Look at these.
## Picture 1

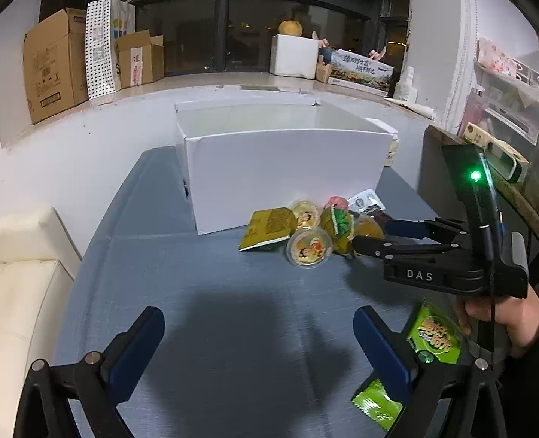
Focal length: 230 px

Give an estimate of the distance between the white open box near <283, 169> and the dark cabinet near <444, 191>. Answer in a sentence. Going straight from the white open box near <283, 169> to the dark cabinet near <444, 191> covers 96.6 cm.
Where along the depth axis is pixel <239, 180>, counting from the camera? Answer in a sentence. Along the camera's viewing axis, pixel <239, 180> is 23.8 cm out.
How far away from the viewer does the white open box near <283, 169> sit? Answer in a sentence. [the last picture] The white open box near <283, 169> is at a depth of 25.1 cm.
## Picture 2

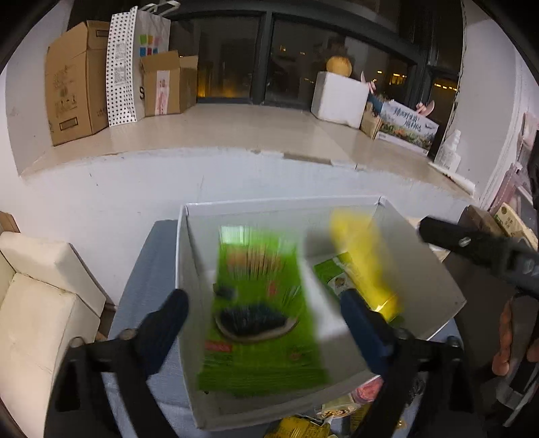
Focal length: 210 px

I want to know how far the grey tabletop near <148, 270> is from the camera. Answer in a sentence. The depth of the grey tabletop near <148, 270> is 27.6 cm.
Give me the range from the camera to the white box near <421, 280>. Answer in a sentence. From the viewpoint of this photo, the white box near <421, 280> is 21.6 cm away.
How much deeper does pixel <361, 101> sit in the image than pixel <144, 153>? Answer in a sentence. The depth of pixel <361, 101> exceeds that of pixel <144, 153> by 24.6 cm.
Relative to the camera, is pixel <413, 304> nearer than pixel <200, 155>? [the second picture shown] Yes
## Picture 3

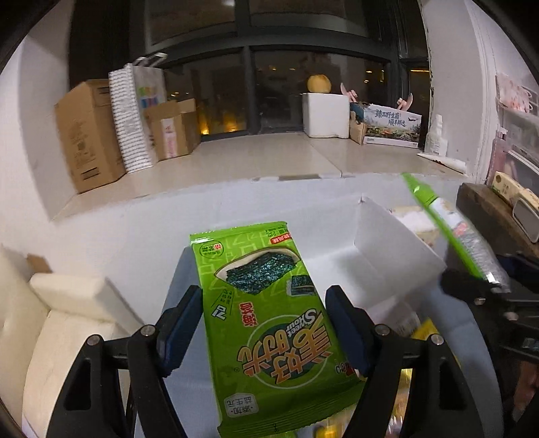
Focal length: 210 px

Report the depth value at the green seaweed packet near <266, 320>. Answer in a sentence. Relative to the camera, the green seaweed packet near <266, 320> sits at a depth of 10.1 cm.
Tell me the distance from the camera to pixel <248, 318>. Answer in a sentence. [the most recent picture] In camera coordinates, pixel <248, 318> has a depth of 10.2 cm.
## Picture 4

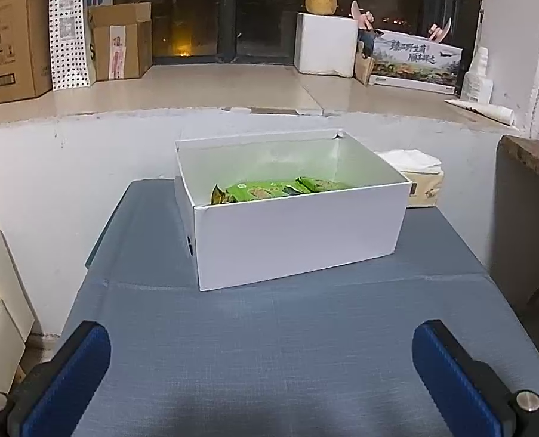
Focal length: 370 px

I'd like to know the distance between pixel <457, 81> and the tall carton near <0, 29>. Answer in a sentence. Between pixel <457, 81> and the tall carton near <0, 29>, the distance is 129.0 cm.
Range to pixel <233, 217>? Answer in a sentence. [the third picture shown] The distance from the camera to pixel <233, 217> is 45.8 cm.
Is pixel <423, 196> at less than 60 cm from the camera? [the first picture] No
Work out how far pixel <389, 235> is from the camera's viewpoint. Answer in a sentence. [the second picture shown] The distance from the camera to pixel <389, 235> comes out to 27.7 cm.
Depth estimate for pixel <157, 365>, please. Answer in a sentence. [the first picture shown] The image puts pixel <157, 365> at a depth of 14.3 cm.
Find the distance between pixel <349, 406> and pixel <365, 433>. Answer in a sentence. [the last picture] Pixel <365, 433> lies at a distance from pixel <349, 406> of about 3.3 cm.
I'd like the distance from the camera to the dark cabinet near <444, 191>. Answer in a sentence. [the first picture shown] Relative to the camera, the dark cabinet near <444, 191> sits at a depth of 81.8 cm.
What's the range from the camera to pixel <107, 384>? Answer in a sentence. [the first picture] The estimated depth of pixel <107, 384> from the camera is 4.6 cm.
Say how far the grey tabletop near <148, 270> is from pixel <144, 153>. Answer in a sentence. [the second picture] Between the grey tabletop near <148, 270> and pixel <144, 153>, the distance is 20.1 cm.
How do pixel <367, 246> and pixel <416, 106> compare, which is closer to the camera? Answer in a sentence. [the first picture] Depth-wise, of pixel <367, 246> and pixel <416, 106>, the nearer is pixel <367, 246>.
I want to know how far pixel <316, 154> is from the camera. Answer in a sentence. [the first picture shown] The depth at pixel <316, 154> is 25.5 cm.
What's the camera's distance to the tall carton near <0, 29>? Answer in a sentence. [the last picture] The depth at the tall carton near <0, 29> is 62.7 cm.
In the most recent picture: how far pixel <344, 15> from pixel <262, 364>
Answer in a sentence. distance from pixel <344, 15> to pixel <262, 364> is roughly 111.0 cm
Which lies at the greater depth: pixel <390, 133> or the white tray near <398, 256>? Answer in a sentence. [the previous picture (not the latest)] When pixel <390, 133> and the white tray near <398, 256> are compared by camera distance, the farther is pixel <390, 133>.
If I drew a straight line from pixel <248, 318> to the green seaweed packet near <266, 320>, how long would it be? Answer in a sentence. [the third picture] From pixel <248, 318> to the green seaweed packet near <266, 320> it is 1.0 cm.
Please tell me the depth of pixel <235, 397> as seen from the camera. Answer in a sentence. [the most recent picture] Pixel <235, 397> is at a depth of 31.8 cm.
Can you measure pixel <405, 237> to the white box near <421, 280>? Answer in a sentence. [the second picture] The distance of pixel <405, 237> from the white box near <421, 280> is about 6.5 cm.
